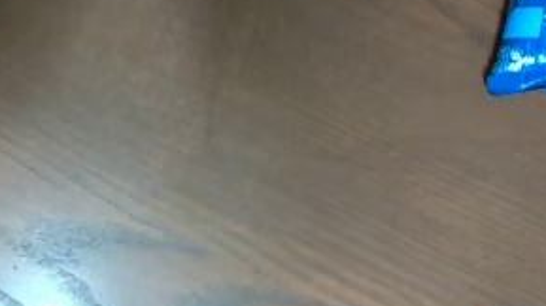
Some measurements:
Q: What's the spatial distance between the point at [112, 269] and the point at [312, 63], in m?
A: They're about 0.175 m apart.
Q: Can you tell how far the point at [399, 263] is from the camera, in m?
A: It's about 0.394 m away.
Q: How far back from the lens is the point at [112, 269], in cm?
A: 36.3 cm.
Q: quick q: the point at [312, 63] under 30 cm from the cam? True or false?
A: false
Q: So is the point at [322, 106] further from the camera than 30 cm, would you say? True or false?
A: true
